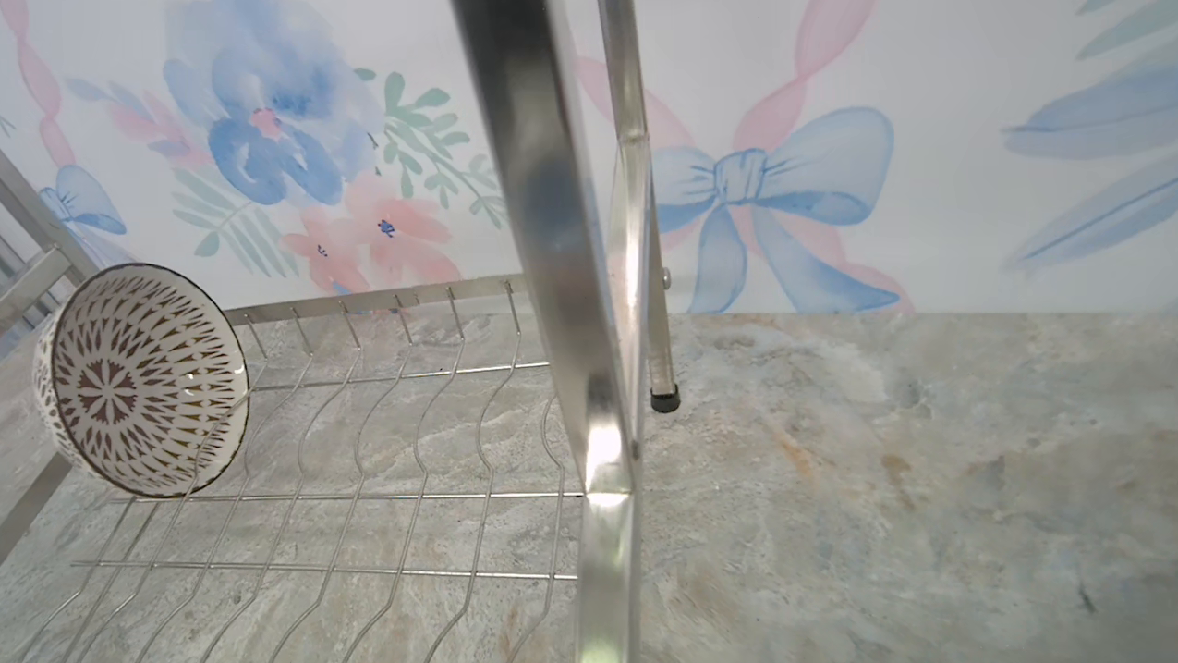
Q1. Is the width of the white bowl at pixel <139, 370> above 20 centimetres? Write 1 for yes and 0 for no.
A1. 0

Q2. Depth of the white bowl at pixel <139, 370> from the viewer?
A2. Looks like 34.8 centimetres.

